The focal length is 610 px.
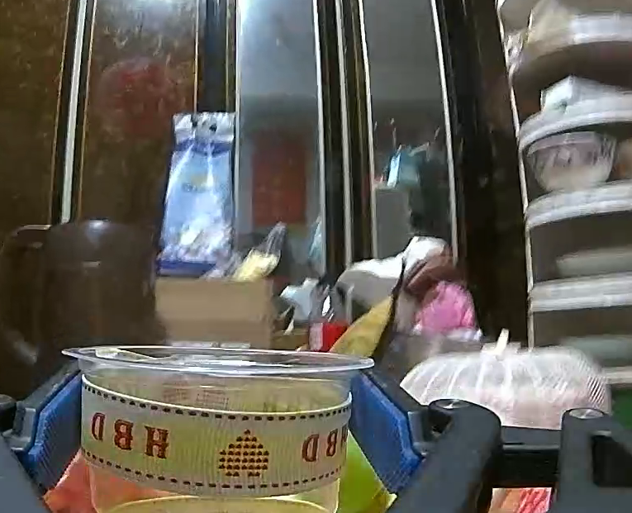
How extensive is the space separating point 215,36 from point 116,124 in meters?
0.312

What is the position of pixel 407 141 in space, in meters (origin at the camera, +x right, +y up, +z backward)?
(0.218, 0.264, -1.410)

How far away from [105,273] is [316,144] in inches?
31.68

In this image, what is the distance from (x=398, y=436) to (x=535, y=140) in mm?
649

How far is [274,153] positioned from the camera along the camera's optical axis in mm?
1356

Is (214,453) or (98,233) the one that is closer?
(214,453)

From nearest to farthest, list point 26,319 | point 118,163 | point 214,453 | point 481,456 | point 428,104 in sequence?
1. point 481,456
2. point 214,453
3. point 26,319
4. point 118,163
5. point 428,104

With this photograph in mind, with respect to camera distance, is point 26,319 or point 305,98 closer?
point 26,319

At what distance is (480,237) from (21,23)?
1.204m

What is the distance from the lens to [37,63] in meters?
1.270

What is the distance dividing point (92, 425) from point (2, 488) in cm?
4.5

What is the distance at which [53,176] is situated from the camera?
125.5cm

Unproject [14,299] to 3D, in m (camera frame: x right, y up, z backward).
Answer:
(-0.348, -0.053, -0.652)

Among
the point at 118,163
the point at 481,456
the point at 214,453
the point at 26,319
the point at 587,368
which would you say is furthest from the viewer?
the point at 118,163

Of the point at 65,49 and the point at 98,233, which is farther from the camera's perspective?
the point at 65,49

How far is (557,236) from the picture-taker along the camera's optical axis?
693mm

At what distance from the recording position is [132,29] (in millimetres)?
1323

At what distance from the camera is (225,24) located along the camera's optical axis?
136.9 centimetres

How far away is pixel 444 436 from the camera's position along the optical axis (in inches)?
3.59

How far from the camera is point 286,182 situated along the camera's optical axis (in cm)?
135.3

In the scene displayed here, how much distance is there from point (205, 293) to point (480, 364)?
417 mm

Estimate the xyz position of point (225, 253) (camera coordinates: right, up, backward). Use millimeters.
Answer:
(-183, 7, -1241)

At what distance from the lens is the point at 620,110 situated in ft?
2.003
